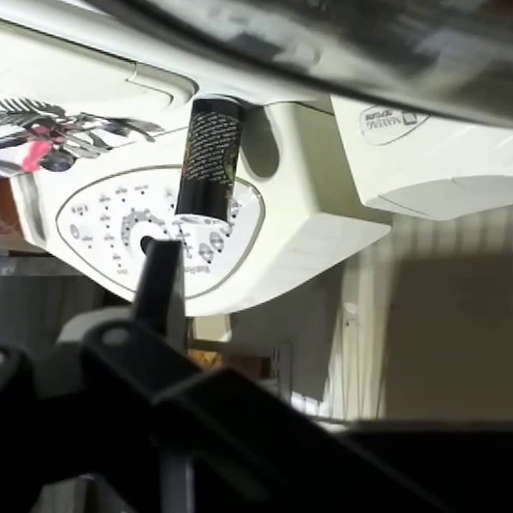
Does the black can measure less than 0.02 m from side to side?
No
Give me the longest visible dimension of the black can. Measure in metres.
0.094 m
